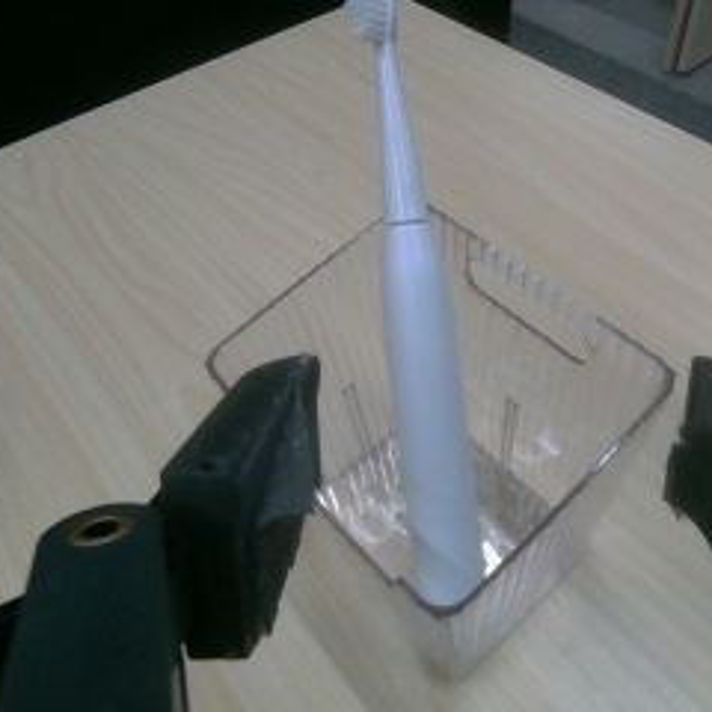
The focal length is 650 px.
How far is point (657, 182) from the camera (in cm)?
40.8
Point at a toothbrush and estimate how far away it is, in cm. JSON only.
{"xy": [422, 345], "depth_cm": 21.0}
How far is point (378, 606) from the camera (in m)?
0.25
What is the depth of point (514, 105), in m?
0.46
